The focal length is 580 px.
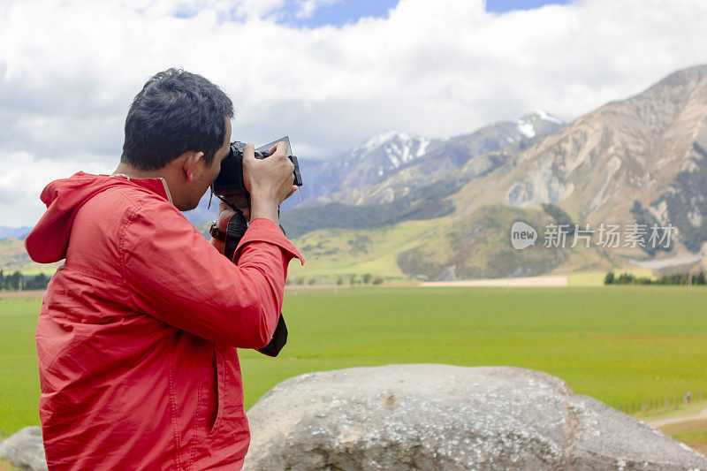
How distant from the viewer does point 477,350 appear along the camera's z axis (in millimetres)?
13336

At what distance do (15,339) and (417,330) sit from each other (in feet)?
33.7

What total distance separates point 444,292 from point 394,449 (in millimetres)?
38581

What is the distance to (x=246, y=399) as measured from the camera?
842cm

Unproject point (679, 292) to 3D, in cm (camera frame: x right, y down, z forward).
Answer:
(1855, 322, 3328)

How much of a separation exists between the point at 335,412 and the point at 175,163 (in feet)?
11.3

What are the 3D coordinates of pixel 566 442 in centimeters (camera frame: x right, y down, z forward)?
(166, 161, 454)

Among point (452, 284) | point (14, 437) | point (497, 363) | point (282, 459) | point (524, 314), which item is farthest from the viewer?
point (452, 284)

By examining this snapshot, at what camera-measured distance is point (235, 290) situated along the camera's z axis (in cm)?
141

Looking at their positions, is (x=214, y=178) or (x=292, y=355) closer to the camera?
(x=214, y=178)

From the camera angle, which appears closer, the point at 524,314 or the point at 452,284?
the point at 524,314

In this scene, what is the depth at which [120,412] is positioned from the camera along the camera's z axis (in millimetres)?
1475

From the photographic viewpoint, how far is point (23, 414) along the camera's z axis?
25.5 ft

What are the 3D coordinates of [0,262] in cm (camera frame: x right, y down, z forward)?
(-3021, 234, 5000)

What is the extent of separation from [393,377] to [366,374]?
37 cm

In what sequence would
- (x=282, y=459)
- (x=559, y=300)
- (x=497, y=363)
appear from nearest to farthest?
1. (x=282, y=459)
2. (x=497, y=363)
3. (x=559, y=300)

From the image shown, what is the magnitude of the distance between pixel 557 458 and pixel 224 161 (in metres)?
3.79

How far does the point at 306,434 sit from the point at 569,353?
9793 mm

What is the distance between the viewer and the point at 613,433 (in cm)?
462

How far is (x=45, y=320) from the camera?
1.58 m

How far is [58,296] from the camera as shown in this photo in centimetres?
154

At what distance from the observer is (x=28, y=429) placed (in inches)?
218

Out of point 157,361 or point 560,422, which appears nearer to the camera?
point 157,361
